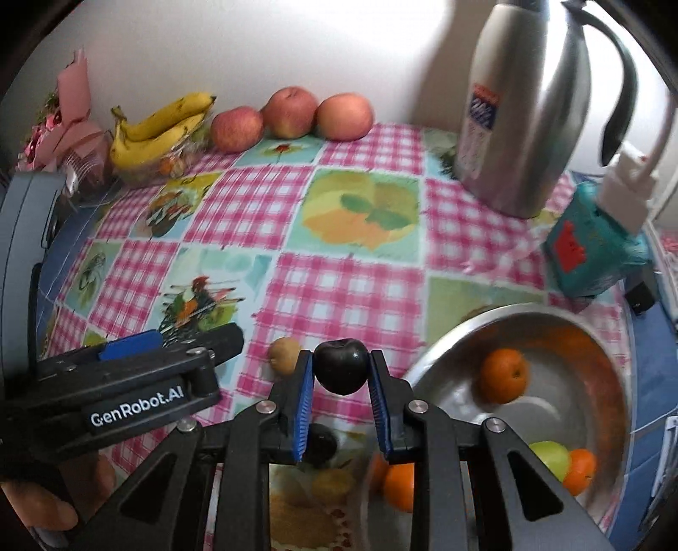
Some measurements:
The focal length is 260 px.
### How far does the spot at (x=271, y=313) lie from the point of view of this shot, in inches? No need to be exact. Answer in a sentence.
From the viewpoint of this photo, the spot at (x=271, y=313) is 8 inches away.

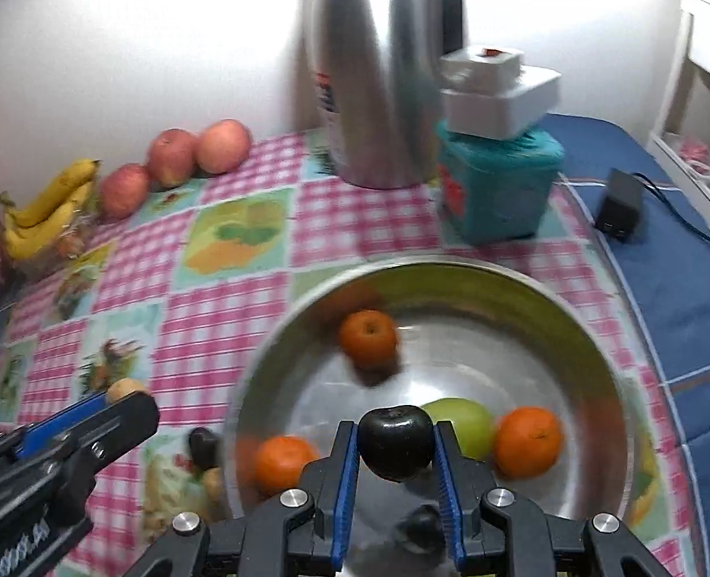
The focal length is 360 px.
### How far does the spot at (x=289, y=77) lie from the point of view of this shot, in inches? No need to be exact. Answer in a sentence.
From the viewpoint of this photo, the spot at (x=289, y=77) is 15 inches away.

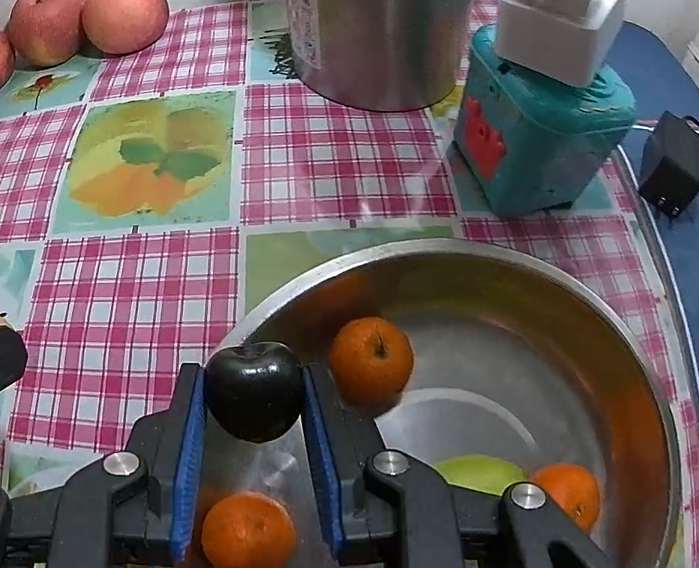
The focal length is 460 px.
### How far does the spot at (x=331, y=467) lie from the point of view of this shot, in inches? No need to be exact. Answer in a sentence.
From the viewpoint of this photo, the spot at (x=331, y=467) is 3 inches away.

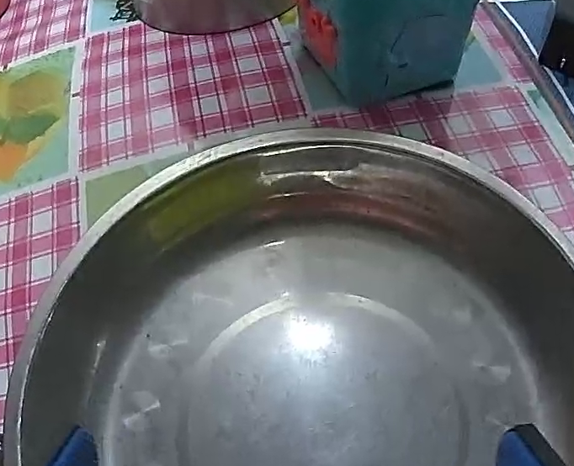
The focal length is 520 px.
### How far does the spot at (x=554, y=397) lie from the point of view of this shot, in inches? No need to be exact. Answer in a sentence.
From the viewpoint of this photo, the spot at (x=554, y=397) is 7 inches away.

